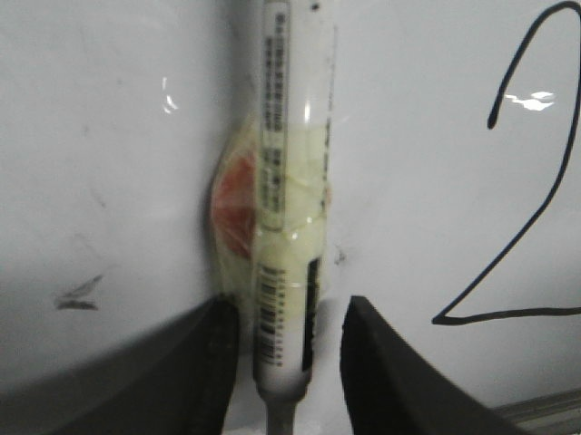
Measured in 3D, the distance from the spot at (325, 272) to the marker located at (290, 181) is 4 cm.
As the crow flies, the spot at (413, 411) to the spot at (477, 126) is 7 cm.
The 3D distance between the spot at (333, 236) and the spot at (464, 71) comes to 5 cm.
